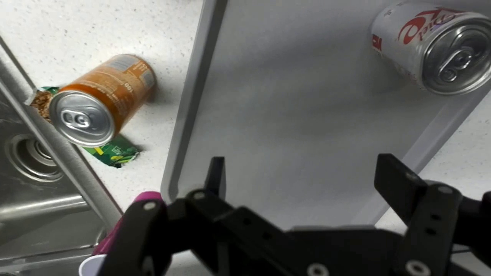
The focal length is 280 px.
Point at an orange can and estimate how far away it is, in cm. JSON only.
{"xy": [111, 94], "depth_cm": 23.4}
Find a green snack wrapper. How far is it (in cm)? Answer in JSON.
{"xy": [117, 151], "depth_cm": 34.2}
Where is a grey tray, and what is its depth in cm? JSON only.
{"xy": [283, 111], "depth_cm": 33.6}
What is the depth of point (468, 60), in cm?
19.6
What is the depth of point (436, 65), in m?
0.20
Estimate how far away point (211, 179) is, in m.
0.13
